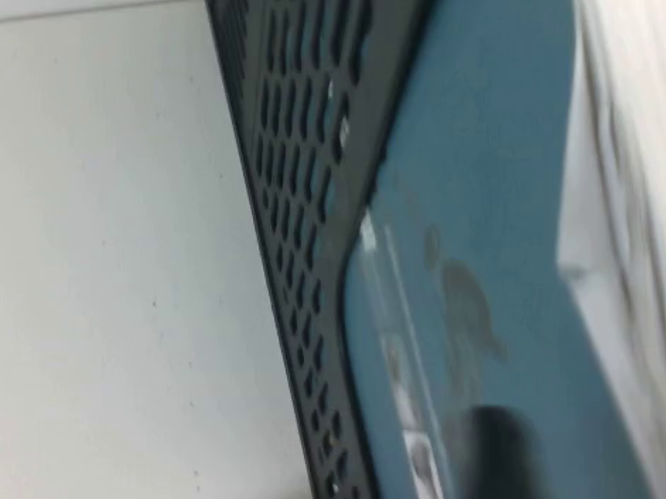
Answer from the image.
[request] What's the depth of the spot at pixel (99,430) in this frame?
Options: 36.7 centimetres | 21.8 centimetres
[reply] 36.7 centimetres
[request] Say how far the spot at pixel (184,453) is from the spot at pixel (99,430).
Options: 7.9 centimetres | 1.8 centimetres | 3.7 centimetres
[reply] 3.7 centimetres
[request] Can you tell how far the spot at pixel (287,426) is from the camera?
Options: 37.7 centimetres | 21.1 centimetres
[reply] 37.7 centimetres
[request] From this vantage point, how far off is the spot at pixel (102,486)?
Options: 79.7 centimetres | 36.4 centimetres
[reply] 36.4 centimetres
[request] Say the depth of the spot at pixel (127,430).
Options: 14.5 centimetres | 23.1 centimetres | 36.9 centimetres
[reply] 36.9 centimetres
